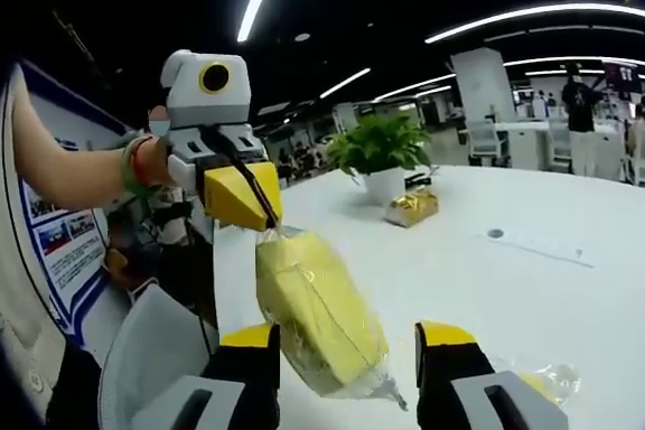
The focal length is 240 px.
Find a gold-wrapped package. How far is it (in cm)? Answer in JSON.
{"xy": [408, 209], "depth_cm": 61.8}
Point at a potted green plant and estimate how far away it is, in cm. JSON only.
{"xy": [383, 147], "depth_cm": 73.3}
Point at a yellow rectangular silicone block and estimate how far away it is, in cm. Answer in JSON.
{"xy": [334, 340], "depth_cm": 9.6}
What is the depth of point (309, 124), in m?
5.454
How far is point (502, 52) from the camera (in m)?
3.458
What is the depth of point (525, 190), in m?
0.612
